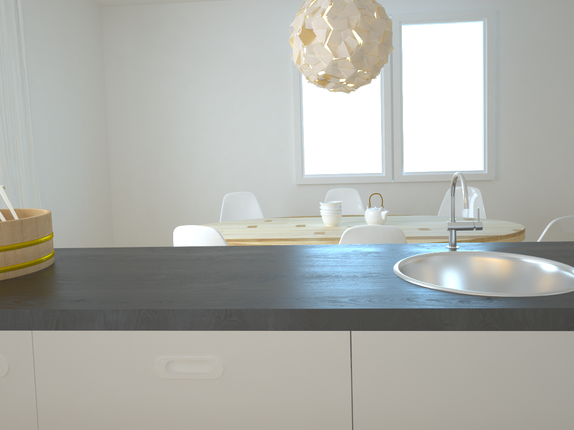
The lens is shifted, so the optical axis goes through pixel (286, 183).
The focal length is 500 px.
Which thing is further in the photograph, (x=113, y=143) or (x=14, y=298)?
(x=113, y=143)

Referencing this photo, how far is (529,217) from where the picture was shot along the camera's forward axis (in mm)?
4729

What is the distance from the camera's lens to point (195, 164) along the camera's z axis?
16.2 feet

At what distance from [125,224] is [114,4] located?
7.15 feet

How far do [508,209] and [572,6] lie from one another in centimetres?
195

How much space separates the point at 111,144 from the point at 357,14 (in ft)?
10.4

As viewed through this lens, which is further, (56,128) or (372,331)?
(56,128)

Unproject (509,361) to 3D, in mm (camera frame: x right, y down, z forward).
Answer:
(391, 312, 870)

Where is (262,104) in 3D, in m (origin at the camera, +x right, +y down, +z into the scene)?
(-0.24, -0.77, 4.86)

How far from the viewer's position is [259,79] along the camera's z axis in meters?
4.84

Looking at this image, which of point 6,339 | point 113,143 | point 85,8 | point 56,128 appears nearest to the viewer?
point 6,339

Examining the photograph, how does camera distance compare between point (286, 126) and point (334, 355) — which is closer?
point (334, 355)

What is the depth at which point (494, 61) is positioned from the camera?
465cm

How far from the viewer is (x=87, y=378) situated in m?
0.94

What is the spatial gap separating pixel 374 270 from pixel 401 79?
3.85 meters

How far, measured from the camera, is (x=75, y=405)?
941mm

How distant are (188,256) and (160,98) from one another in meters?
3.84

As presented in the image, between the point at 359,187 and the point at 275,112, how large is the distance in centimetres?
110

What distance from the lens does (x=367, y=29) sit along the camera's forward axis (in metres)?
2.79

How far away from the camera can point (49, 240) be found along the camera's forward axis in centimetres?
131

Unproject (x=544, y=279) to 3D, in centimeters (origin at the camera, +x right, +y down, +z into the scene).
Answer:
(62, 23, 119)

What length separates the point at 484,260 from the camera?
130 cm

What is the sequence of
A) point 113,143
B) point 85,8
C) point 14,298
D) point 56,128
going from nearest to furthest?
point 14,298
point 56,128
point 85,8
point 113,143
